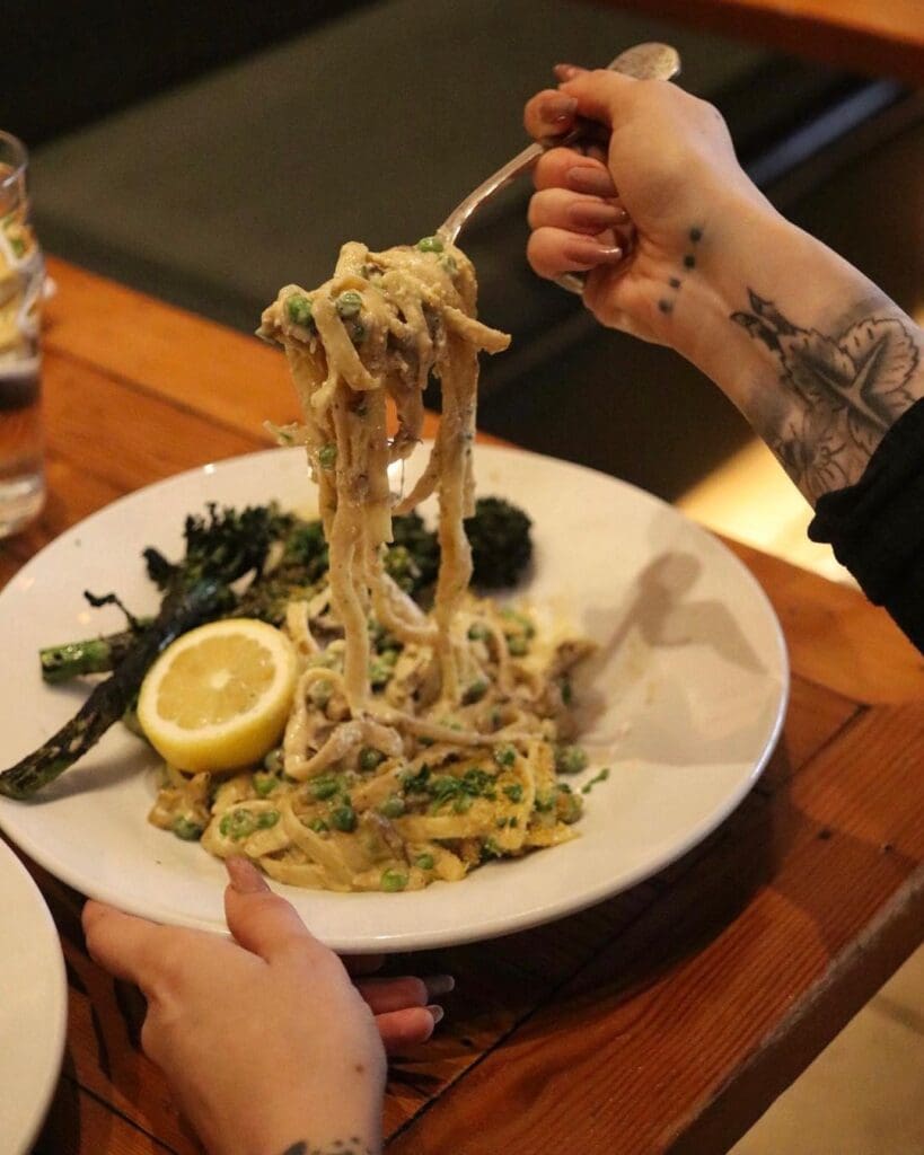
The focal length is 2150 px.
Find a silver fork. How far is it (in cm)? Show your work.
Position in the image: (529, 156)
Edge pixels: (448, 241), (668, 45)
Span in the image = √((668 - 448)² + (241 - 45)²) = 295 px
True span ≈ 11.2 cm
Distance = focal length · true span / span in the image = 2150 · 11.2 / 295 = 81.6 cm
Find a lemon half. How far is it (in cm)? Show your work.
Position in the image: (219, 695)
Edge pixels: (157, 751), (286, 636)
Span in the image = √((286 - 157)² + (751 - 636)²) = 173 px
True span ≈ 6.2 cm
Distance = focal length · true span / span in the image = 2150 · 6.2 / 173 = 77.1 cm
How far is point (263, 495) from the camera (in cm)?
88.0
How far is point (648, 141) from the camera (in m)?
0.772
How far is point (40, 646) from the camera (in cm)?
79.7
